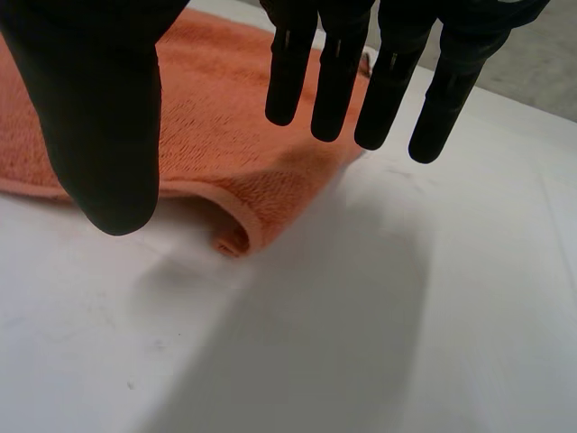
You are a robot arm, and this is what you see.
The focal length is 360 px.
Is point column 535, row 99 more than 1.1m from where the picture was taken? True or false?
false
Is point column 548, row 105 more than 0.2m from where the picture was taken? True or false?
true
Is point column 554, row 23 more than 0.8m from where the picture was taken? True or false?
false
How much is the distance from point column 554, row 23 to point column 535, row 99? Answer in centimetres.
9.6cm
